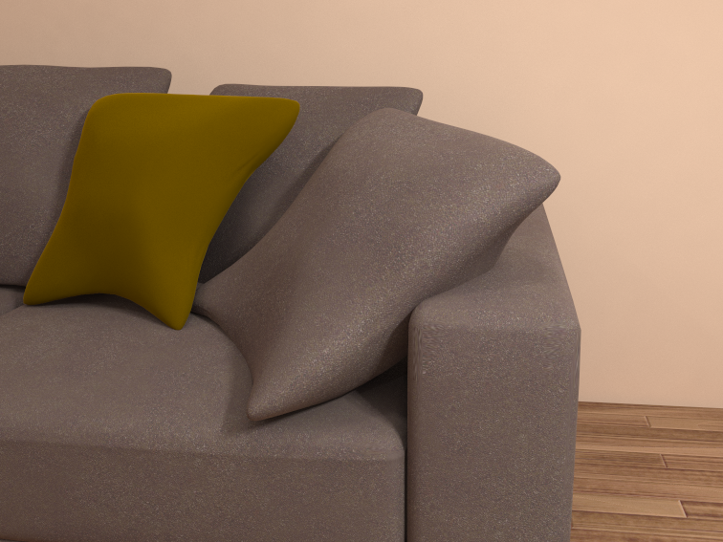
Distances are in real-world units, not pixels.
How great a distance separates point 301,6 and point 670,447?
172cm

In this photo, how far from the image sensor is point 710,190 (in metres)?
2.57

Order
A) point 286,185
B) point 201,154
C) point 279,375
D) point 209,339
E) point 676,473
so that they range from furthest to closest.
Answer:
point 676,473 > point 286,185 > point 201,154 > point 209,339 > point 279,375

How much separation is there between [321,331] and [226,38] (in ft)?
5.25

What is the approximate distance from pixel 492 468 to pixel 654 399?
162 cm

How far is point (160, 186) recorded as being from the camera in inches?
70.7

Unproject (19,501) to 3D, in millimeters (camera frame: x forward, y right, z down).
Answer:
(1465, -597, 402)

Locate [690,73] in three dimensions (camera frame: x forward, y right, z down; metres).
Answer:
(2.49, 0.96, -0.58)

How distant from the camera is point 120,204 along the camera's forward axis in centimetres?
181

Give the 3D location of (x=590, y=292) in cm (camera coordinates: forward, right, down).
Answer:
(270, 73, 7)

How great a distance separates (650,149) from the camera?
2.57 meters

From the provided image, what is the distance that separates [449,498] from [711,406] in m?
1.70

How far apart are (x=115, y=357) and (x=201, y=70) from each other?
4.39 feet

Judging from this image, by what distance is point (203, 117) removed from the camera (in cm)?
187

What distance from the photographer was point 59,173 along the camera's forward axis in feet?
6.99

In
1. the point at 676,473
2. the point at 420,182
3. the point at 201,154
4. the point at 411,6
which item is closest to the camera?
the point at 420,182

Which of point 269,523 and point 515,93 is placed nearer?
point 269,523

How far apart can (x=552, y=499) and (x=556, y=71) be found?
5.15 ft

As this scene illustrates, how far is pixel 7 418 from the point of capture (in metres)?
1.45

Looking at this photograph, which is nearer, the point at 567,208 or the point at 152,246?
the point at 152,246

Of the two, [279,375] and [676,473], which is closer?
[279,375]

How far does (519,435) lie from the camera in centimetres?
131

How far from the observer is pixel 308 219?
5.17 feet
